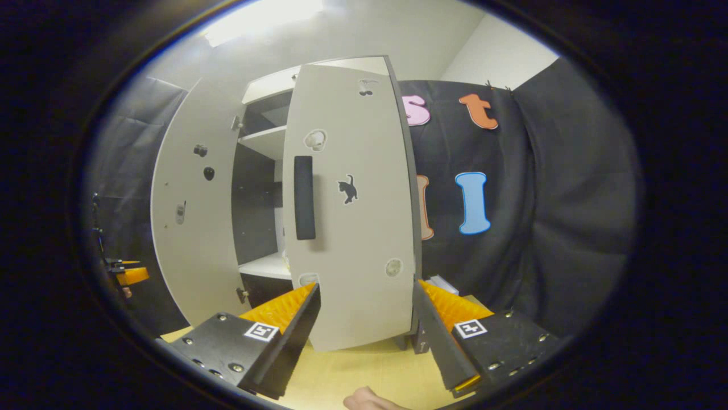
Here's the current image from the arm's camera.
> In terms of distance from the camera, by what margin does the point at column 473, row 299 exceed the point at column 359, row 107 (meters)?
Approximately 0.335 meters.
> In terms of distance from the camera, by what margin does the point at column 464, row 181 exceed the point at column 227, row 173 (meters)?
Approximately 0.340 meters.
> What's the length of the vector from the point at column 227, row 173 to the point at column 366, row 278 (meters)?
Approximately 0.479 meters.
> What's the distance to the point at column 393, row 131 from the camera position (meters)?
Approximately 0.379 meters.
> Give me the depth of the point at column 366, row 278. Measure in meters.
Approximately 0.344 meters.
